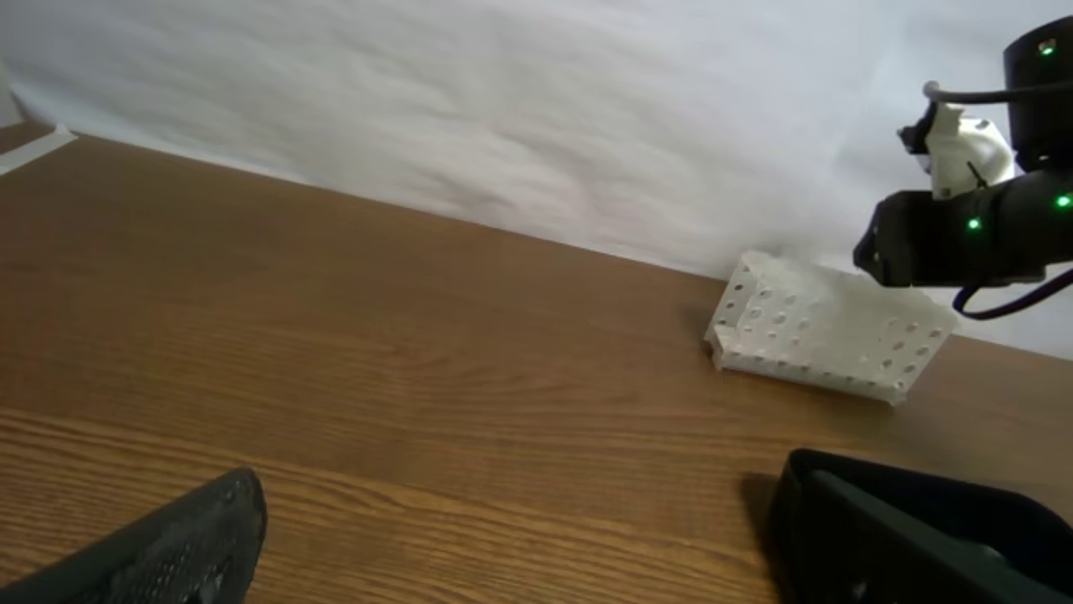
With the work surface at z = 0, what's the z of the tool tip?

Approximately 7.0 in.

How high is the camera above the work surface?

Approximately 10.1 in.

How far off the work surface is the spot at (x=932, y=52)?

Approximately 11.0 in.

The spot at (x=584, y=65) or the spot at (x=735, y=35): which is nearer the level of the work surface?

The spot at (x=584, y=65).

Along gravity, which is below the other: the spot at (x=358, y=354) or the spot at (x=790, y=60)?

The spot at (x=358, y=354).

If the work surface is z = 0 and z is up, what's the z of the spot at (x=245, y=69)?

Approximately 4.6 in.

